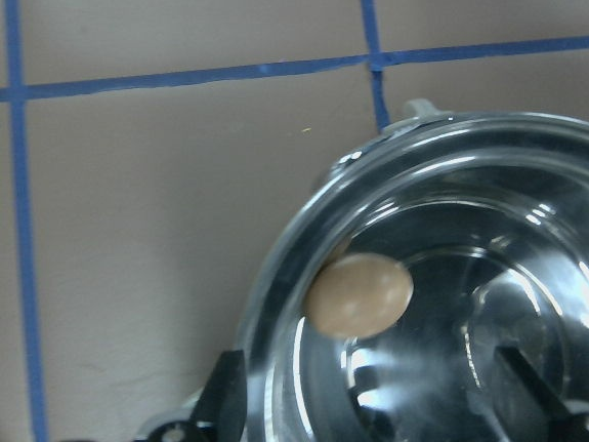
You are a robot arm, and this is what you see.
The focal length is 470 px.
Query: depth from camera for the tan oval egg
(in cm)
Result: Estimated at 22.3 centimetres.
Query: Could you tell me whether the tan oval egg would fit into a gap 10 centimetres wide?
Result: Yes
